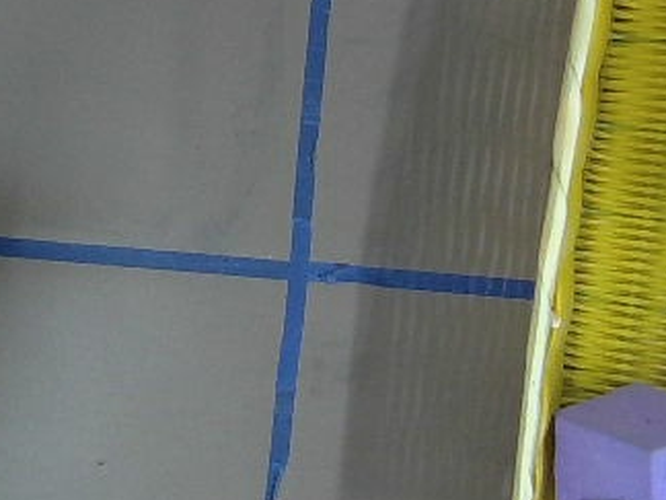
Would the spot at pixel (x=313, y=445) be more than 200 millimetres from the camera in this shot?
yes
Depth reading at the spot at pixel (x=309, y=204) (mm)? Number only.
489
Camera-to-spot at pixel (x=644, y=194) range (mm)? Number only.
503
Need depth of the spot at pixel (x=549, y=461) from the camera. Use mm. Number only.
483
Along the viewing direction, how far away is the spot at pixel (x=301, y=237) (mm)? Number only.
491
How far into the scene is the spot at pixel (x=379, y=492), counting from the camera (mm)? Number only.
512
